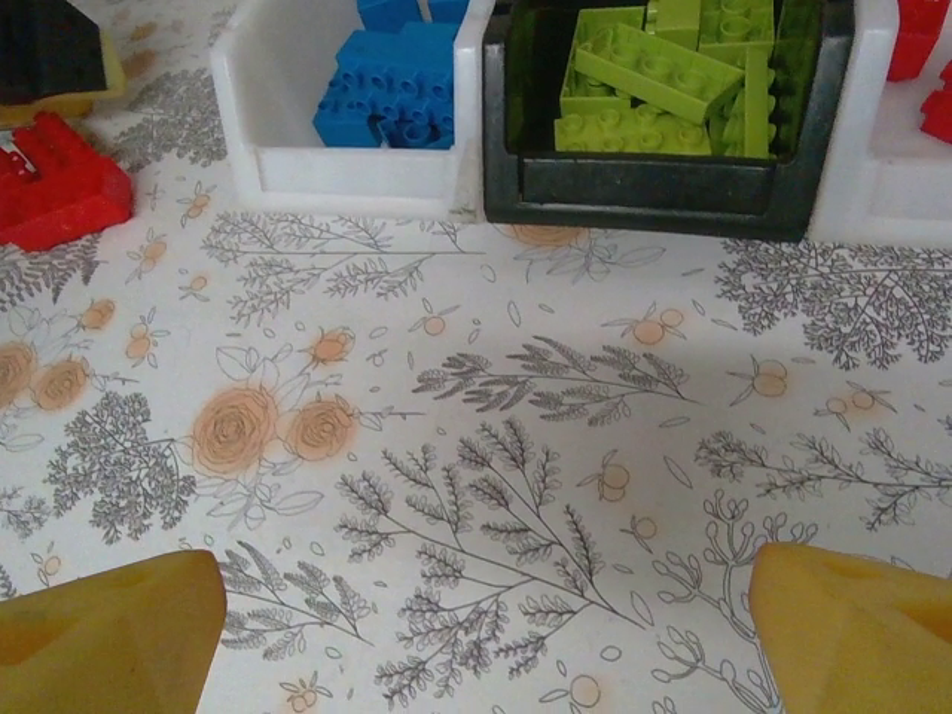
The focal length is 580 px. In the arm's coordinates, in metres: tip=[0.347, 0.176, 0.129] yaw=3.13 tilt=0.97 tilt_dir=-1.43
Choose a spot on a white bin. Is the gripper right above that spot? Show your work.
White bin: pixel (272, 55)
Going straight down, the gripper lands at: (561, 631)
Offset right in the picture ≈ -0.107 m
Offset up in the picture ≈ 0.242 m
Picture right, in the arm's axes = (cos(yaw), sin(yaw)) = (cos(3.13), sin(3.13)) = (-1.000, 0.012)
Picture up, in the arm's axes = (-sin(yaw), cos(yaw)) = (-0.012, -1.000)
Move = offset right × picture right + offset up × picture up = -0.107 × (-1.000, 0.012) + 0.242 × (-0.012, -1.000) = (0.104, -0.243) m
New position = tip + move = (0.347, 0.176) + (0.104, -0.243) = (0.451, -0.067) m
Length of the move = √(0.104² + (-0.243)²) = 0.264 m
Lined up (within 0.02 m)? 0.264 ≥ 0.02, so no
